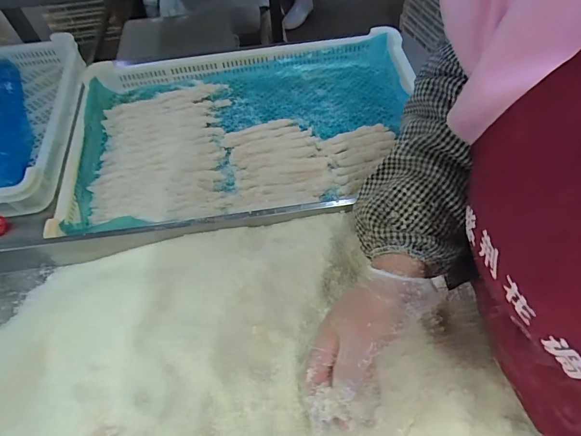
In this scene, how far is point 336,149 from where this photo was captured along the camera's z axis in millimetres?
612

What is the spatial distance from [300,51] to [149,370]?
2.005 feet

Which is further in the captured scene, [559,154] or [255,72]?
[255,72]

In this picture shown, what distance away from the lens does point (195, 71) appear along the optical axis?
2.368ft

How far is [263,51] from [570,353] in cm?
67.7

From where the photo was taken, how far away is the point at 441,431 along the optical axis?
37.7cm

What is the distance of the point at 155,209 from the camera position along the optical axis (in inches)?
22.19

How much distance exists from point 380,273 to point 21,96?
2.514 ft

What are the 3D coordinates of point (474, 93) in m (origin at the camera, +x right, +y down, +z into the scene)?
(0.128, -0.087, 0.260)

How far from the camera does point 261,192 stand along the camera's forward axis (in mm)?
570

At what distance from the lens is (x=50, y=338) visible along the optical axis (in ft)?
1.523

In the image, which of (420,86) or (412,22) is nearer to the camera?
(420,86)

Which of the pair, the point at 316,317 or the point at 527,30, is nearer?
the point at 527,30

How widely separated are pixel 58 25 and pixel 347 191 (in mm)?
2391

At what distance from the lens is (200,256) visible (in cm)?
46.9

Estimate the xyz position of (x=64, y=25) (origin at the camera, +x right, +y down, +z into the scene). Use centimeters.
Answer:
(-131.9, -112.2, 217.0)

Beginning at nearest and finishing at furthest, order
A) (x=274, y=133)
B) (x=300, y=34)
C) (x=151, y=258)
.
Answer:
1. (x=151, y=258)
2. (x=274, y=133)
3. (x=300, y=34)

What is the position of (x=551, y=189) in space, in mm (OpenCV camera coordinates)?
(147, -16, 209)

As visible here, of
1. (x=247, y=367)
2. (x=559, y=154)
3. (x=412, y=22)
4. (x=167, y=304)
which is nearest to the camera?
(x=559, y=154)

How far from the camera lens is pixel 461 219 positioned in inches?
12.93

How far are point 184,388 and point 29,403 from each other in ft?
0.594

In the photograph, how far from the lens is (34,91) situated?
73.6 centimetres

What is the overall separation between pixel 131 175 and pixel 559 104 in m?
0.565
